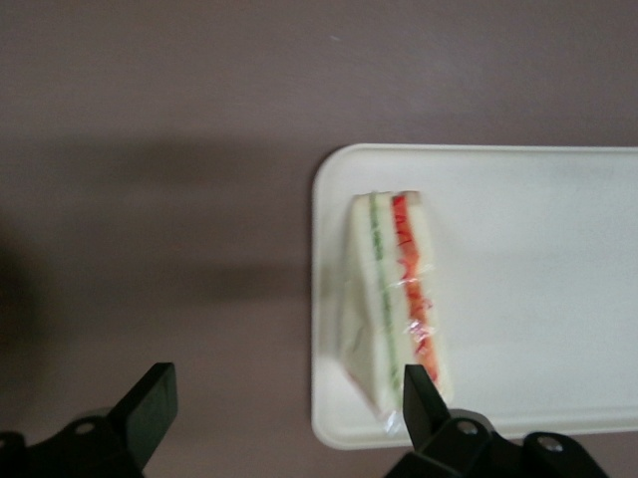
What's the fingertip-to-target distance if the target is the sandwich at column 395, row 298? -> The sandwich at column 395, row 298 is 11.5 cm away.
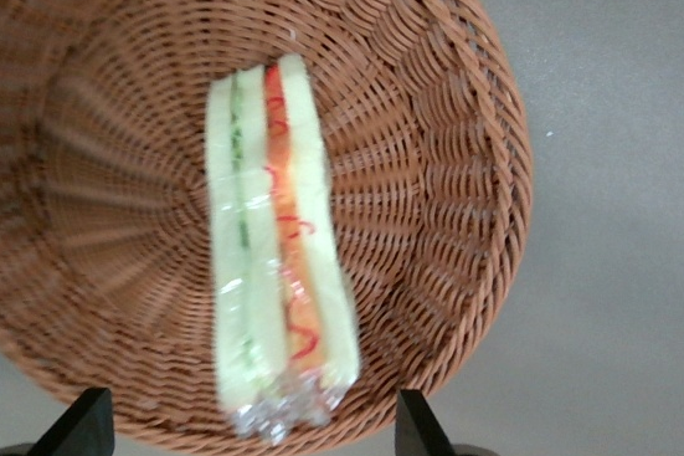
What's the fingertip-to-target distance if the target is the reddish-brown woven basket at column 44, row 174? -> The reddish-brown woven basket at column 44, row 174 is 19.1 cm away.
